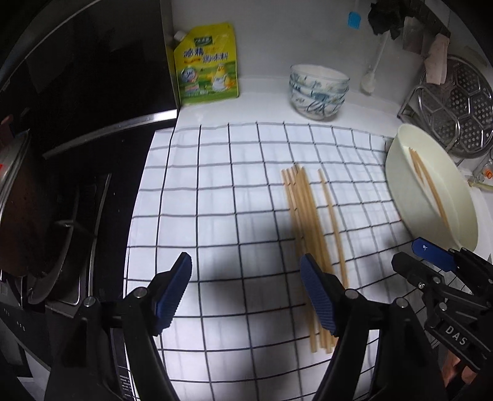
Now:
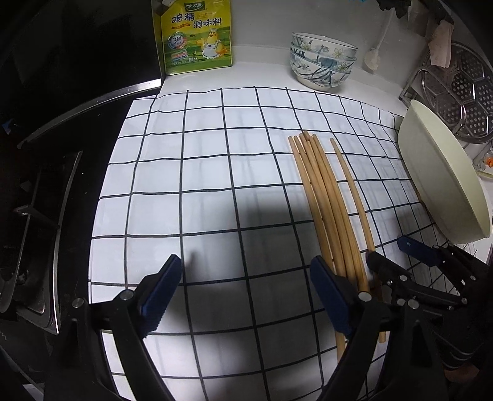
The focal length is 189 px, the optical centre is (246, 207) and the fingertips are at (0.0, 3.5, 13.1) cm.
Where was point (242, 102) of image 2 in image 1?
[245, 138]
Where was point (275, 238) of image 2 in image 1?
[265, 251]
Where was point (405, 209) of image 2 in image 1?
[383, 228]
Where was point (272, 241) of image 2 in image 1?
[262, 253]
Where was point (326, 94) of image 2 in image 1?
[319, 126]
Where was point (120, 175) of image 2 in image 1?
[150, 200]
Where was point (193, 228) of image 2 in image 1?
[206, 242]
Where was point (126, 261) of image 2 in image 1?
[156, 264]
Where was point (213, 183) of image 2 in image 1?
[221, 209]
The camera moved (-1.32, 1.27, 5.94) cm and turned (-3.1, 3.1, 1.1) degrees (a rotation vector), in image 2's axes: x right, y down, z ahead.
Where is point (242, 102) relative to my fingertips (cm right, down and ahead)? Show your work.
Same point in image 1: (245, 138)
Lens distortion: too large to triangulate
Depth ~ 21.5 cm
Right of the camera ~ -0.4 cm
Down from the camera ~ -13.3 cm
From the fingertips = (right, down, depth) - fingertips = (-0.4, -13.3, 21.5) - (0.0, 3.5, 13.1) = (-0.4, -16.8, 8.4) cm
Between the fingers? no
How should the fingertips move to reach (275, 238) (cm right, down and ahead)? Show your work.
Same point in image 1: (265, 251)
Lens distortion: small
Without the rotation = (265, 251) rotated by (3.1, -3.1, -1.1) degrees = (255, 240)
Disparity in x = 255 - 275 = -20 px
Pixels from centre = 255 - 246 = 9 px
Depth = (focal length * move right - pixels from centre * move ahead) / disparity = (189 * (-1.32) - 9 * 5.94) / (-20) = (-249.48 - 53.46) / (-20) = -302.94 / (-20) = 15.1 cm
Right of the camera = (x - centre x) * depth / focal length = (275 - 246) * 15.1 / 189 = 2.3 cm
Down from the camera = (y - centre y) * depth / focal length = (238 - 207) * 15.1 / 189 = 2.5 cm
From the fingertips = (right, down, depth) - fingertips = (2.3, 2.5, 15.1) - (0.0, 3.5, 13.1) = (2.3, -1.0, 2.0) cm
Between the fingers? no
